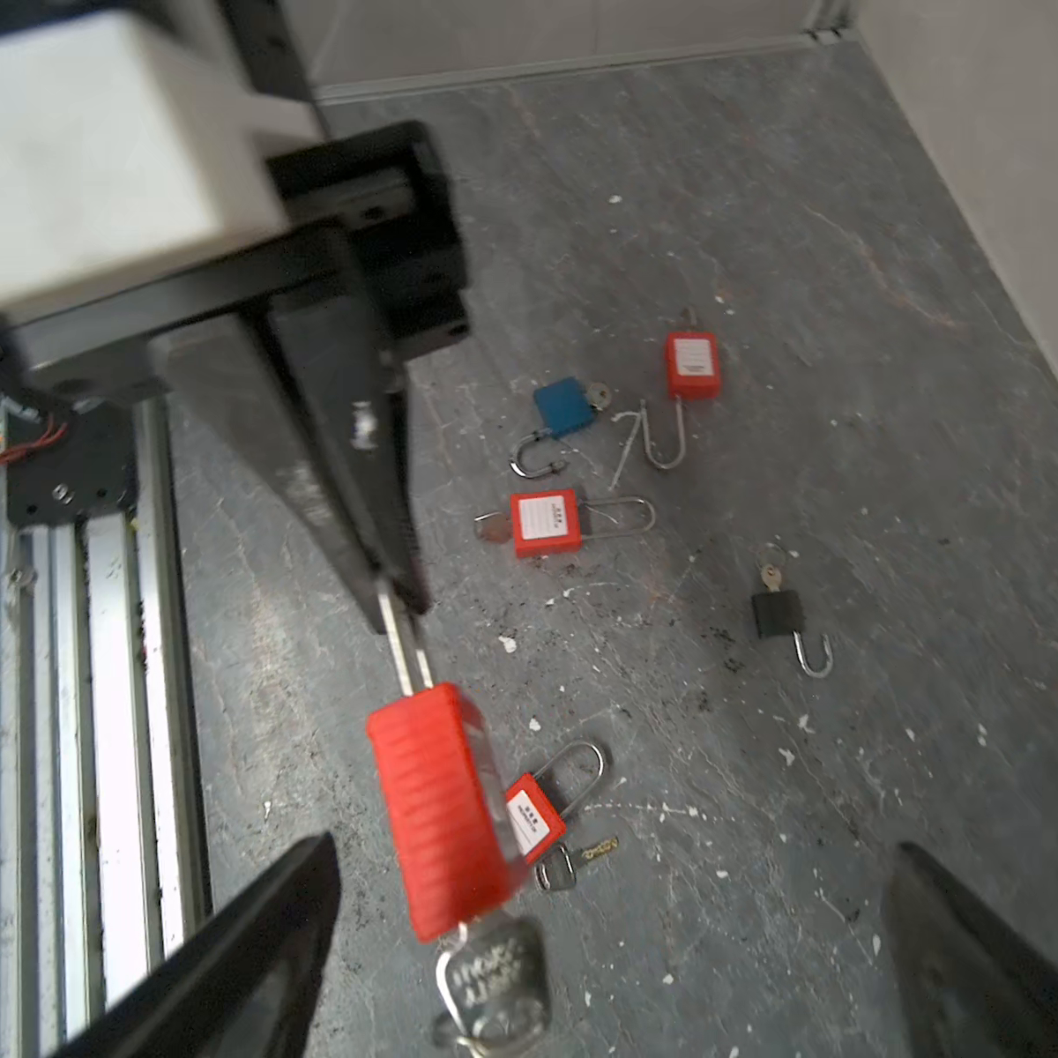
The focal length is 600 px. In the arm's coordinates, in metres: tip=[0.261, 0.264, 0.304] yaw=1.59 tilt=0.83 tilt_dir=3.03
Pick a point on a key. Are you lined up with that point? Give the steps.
Key: pixel (491, 979)
Where the gripper would land if lowered vertically: (540, 793)
Offset right in the picture: about -0.017 m
Offset up in the picture: about -0.023 m
Picture right, in the arm's axes = (cos(yaw), sin(yaw)) = (cos(1.59), sin(1.59)) = (-0.019, 1.000)
Picture up, in the arm's axes = (-sin(yaw), cos(yaw)) = (-1.000, -0.019)
Move = offset right * picture right + offset up * picture up = -0.017 * (-0.019, 1.000) + (-0.023) * (-1.000, -0.019) = (0.023, -0.017) m
New position = tip + move = (0.261, 0.264) + (0.023, -0.017) = (0.284, 0.247) m
Length of the move = sqrt(0.023^2 + (-0.017)^2) = 0.029 m
Lined up (within 0.02 m)? 0.029 >= 0.02, so no
